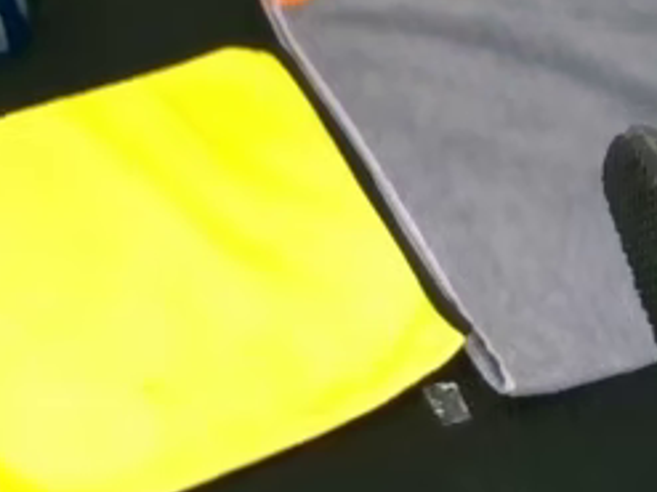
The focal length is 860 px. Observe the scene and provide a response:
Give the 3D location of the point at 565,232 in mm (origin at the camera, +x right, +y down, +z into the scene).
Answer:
(156, -9, 606)

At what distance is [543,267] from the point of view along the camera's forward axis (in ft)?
1.94

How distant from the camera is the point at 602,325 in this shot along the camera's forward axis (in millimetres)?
576

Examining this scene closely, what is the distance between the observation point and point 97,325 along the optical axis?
515 mm

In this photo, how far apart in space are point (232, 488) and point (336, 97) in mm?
290

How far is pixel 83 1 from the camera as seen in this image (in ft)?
2.10

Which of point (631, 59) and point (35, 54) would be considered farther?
point (631, 59)

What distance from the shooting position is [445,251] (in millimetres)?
582

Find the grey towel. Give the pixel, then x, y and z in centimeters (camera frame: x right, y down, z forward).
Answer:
(594, 105), at (19.3, -10.4, 66.9)

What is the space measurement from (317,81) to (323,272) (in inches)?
6.16

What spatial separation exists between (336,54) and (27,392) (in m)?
0.34

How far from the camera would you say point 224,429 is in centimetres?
49.8

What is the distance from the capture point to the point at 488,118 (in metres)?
0.64

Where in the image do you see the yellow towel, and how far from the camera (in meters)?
(168, 277), 0.538 meters

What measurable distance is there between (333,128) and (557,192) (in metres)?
0.16

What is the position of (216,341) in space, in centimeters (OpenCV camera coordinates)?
(-6.9, 5.9, 52.3)

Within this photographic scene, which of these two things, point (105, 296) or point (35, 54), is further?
point (35, 54)

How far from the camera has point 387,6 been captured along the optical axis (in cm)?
67.1

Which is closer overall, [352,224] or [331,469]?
[331,469]
